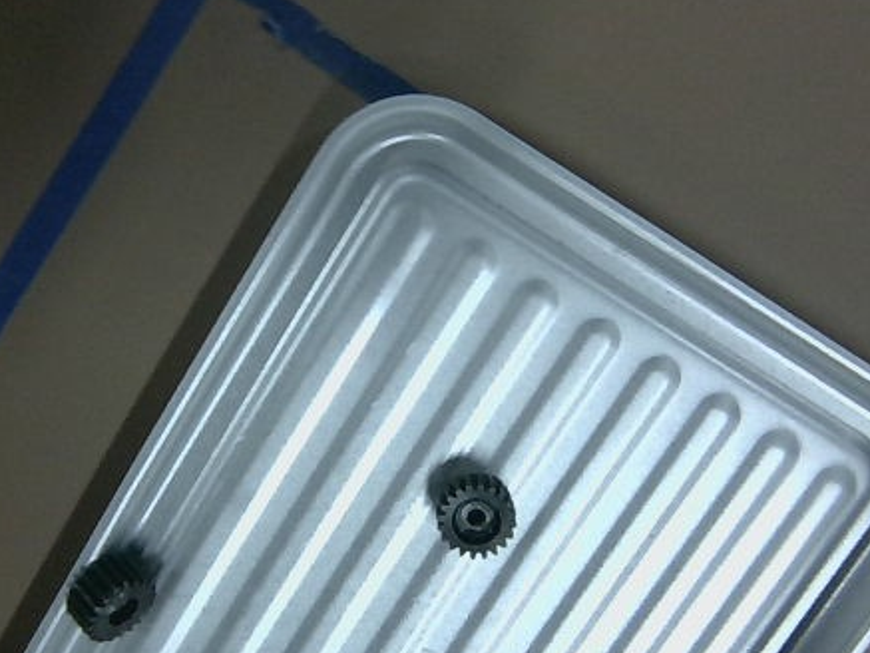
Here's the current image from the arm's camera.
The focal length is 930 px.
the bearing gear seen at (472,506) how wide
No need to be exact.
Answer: about 2 centimeters
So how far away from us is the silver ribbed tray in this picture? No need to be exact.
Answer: about 26 centimeters
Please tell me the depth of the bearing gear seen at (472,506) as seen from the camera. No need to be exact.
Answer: about 25 centimeters
